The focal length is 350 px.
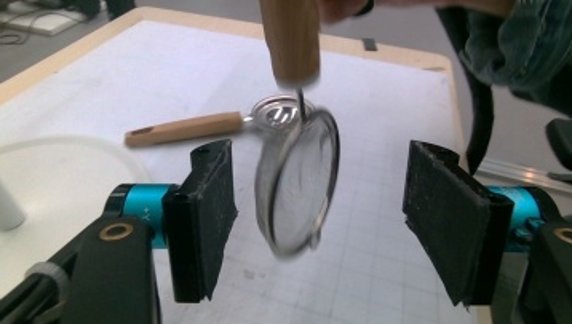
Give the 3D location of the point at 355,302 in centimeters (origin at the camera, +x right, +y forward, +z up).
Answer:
(4.9, 24.7, -9.9)

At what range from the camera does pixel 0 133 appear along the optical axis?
356mm

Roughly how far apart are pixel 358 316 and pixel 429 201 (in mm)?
174

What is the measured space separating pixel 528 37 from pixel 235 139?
10.34 inches

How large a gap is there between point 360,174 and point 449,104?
19.1 cm

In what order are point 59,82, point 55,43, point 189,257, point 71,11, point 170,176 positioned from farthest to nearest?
point 71,11 → point 55,43 → point 59,82 → point 170,176 → point 189,257

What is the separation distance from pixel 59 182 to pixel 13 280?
89 mm

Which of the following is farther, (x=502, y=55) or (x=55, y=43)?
(x=55, y=43)

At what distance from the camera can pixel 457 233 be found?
80 mm

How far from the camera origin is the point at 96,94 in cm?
41.4

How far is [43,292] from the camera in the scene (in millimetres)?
61

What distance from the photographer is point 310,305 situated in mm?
244

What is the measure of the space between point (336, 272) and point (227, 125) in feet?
0.603

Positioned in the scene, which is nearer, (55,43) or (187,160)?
(187,160)

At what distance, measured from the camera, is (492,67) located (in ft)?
0.809

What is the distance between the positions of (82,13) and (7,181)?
2.155m

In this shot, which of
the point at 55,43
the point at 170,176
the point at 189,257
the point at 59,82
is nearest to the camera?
the point at 189,257

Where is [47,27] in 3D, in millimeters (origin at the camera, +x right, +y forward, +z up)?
(-1296, 1843, 728)

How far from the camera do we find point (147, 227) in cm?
6.8

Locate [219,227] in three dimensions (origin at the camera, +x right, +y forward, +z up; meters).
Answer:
(-0.017, 0.088, -0.017)

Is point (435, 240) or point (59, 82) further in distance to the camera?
point (59, 82)

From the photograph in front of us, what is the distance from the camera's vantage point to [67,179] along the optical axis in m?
0.301

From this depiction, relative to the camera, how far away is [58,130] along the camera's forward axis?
0.365 metres
